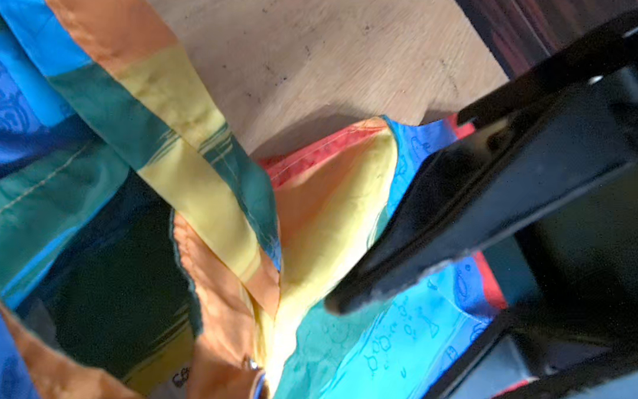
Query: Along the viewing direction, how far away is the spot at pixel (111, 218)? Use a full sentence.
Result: Along the camera's viewing axis, the spot at pixel (111, 218) is 167 millimeters out.
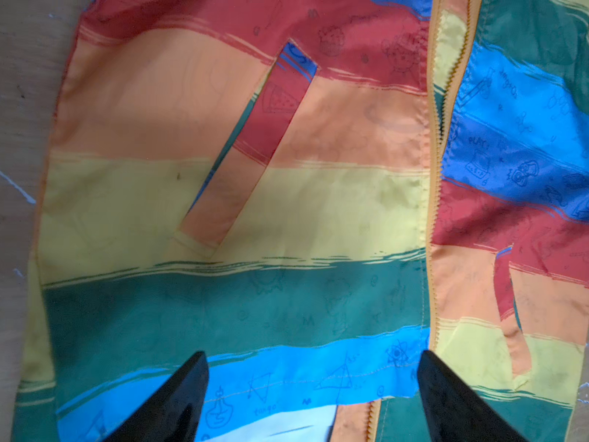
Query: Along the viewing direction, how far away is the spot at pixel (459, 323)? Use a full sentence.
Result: Along the camera's viewing axis, the spot at pixel (459, 323) is 202 millimeters out.
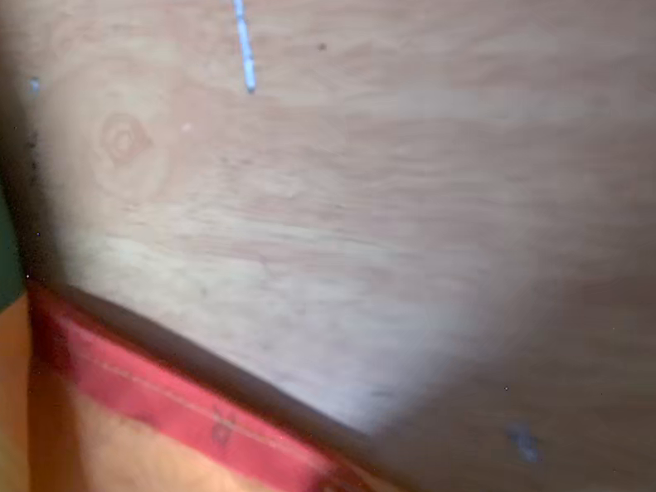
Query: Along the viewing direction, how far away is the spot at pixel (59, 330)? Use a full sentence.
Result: Along the camera's viewing axis, the spot at pixel (59, 330) is 117 millimeters out.
